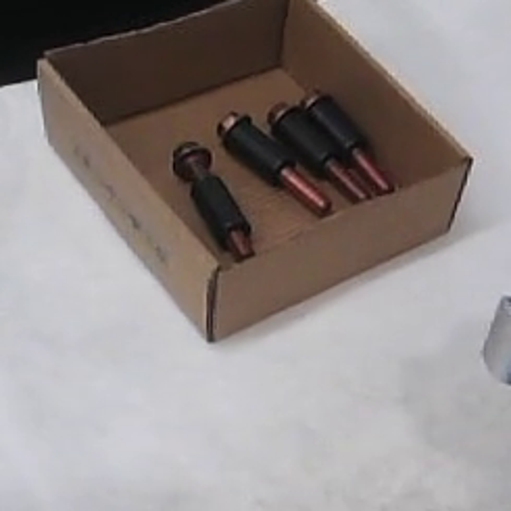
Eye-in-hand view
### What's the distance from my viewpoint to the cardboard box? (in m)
around 0.532 m

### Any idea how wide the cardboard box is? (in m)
around 0.157 m

